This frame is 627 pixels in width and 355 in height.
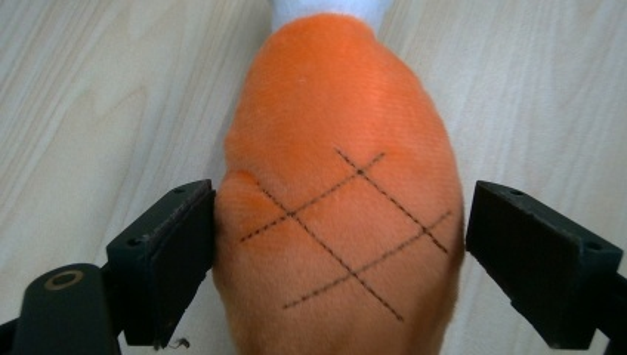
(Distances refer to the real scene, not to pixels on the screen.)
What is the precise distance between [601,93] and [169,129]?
183 mm

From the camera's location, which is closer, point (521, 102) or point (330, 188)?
point (330, 188)

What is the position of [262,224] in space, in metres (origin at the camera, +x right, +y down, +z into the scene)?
(-0.012, 0.011, 0.077)

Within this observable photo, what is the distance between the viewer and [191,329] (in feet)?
0.413

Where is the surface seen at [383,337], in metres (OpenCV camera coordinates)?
(0.016, 0.036, 0.072)

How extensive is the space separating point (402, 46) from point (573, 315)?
0.370ft

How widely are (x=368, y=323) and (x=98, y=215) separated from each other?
0.387ft

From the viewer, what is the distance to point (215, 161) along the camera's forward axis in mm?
133

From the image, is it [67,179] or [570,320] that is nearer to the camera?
[570,320]

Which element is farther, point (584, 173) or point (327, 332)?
point (584, 173)

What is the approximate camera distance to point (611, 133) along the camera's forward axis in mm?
133

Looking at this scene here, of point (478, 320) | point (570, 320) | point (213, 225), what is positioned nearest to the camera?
point (570, 320)

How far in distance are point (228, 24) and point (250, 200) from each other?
0.097 m

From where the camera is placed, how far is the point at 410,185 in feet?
0.248

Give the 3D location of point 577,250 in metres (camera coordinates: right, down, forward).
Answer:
(0.051, 0.014, 0.061)

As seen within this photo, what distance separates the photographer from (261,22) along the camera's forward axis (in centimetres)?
13.9

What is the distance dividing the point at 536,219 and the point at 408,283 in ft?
0.103

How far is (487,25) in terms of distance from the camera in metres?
0.138

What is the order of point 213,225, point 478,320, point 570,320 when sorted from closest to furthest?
1. point 570,320
2. point 213,225
3. point 478,320

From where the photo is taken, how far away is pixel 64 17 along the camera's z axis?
0.140m

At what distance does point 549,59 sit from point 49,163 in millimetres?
216

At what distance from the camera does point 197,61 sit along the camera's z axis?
138 mm

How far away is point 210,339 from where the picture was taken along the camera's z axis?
12.6cm
